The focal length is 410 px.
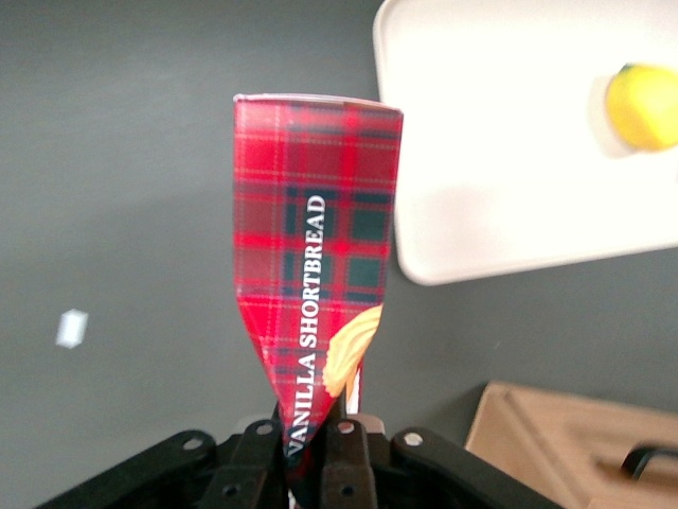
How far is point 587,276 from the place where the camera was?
1.426ft

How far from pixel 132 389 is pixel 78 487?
0.394 metres

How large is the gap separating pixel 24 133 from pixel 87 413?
0.954 ft

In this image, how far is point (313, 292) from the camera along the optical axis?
0.364ft

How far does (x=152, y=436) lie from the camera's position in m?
0.457

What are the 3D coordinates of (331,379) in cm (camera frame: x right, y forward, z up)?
(-0.3, 11.6, -3.4)

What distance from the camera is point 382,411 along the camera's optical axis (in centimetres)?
46.6

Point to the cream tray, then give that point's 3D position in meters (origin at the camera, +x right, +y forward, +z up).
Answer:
[486, 159], at (0.138, 0.391, 0.096)

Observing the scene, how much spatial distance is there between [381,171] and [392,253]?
12.32 inches

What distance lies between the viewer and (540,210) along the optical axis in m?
0.408

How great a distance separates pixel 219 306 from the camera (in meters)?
0.419

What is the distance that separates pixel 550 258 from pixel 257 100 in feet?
1.322

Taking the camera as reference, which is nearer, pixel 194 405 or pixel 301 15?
pixel 301 15

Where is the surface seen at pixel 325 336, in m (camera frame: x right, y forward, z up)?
(-0.004, 0.114, -0.021)

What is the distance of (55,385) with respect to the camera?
1.419 ft

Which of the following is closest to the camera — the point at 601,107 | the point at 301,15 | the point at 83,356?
the point at 301,15

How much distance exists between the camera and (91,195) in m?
0.381

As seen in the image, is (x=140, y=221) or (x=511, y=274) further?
(x=511, y=274)

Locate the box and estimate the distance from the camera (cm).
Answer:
[313,277], 11.0 cm
